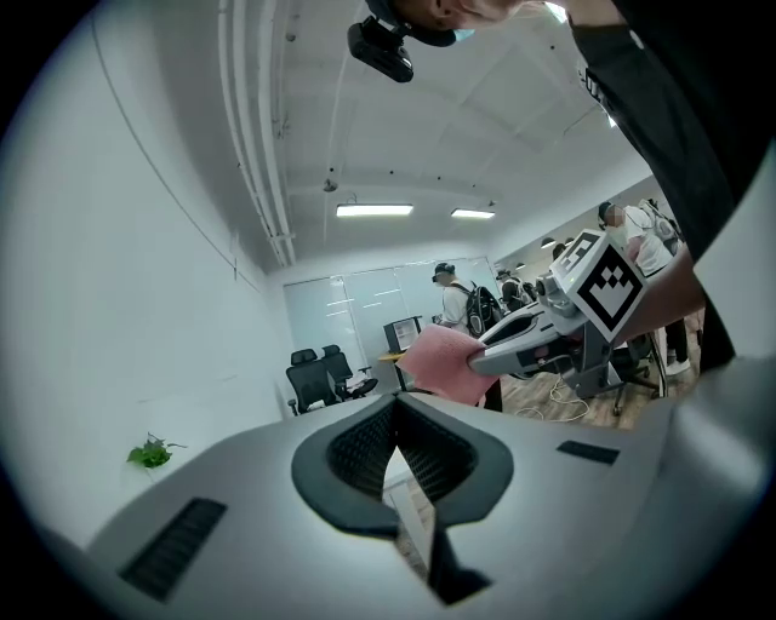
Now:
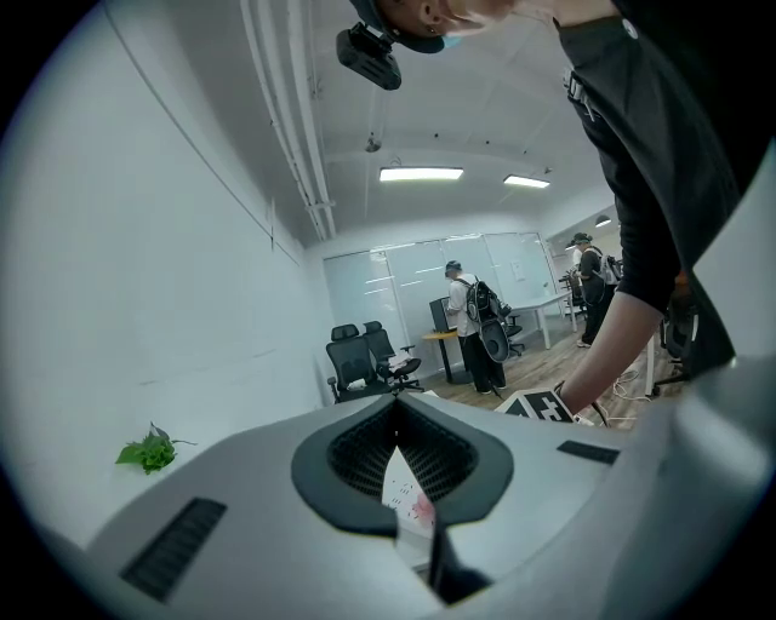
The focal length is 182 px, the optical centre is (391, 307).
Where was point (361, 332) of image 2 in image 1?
[320, 356]
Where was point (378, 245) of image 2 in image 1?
[337, 271]
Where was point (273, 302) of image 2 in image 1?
[236, 330]
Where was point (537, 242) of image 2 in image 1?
[486, 266]
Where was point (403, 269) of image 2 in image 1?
[359, 295]
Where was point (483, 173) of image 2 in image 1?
[431, 208]
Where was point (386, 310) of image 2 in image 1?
[344, 333]
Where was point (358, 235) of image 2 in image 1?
[317, 262]
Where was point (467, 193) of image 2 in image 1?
[418, 225]
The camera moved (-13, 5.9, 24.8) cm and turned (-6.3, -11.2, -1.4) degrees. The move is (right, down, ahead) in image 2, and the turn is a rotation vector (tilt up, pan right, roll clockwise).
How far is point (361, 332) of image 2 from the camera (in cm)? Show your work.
In image 1: (320, 356)
Lens distortion: small
With the camera's turn undone = (320, 356) rotated by (6.3, 11.2, 1.4) degrees = (359, 332)
Disparity in x = 359 - 361 = -2 px, too small to triangulate
Estimated depth: about 293.7 cm
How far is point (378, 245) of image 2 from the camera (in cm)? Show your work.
In image 1: (337, 271)
Lens distortion: small
With the camera's turn undone = (337, 271) rotated by (6.3, 11.2, 1.4) degrees = (374, 250)
Disparity in y = 250 - 245 = 5 px, too small to triangulate
Estimated depth: about 309.1 cm
